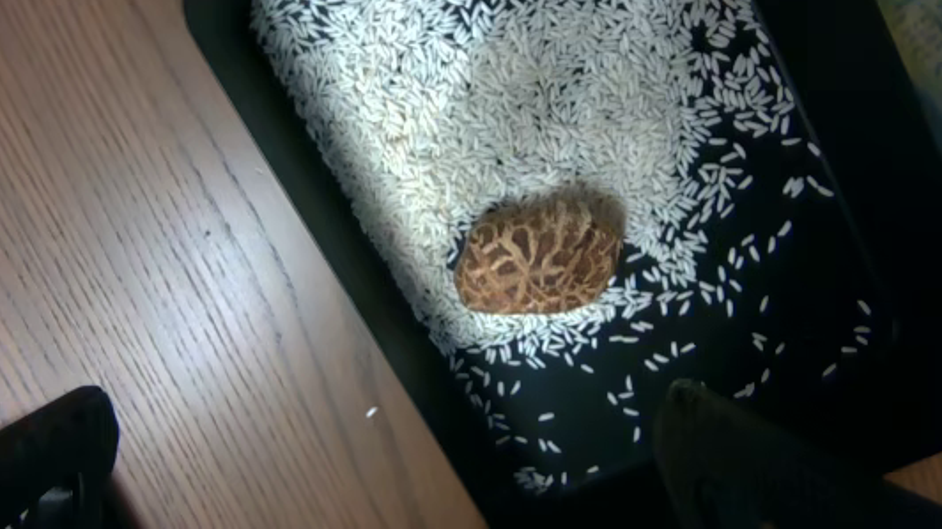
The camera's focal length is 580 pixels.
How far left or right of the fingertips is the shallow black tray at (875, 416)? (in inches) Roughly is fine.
Right: 8 in
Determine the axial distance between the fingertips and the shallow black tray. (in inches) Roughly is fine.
4 in
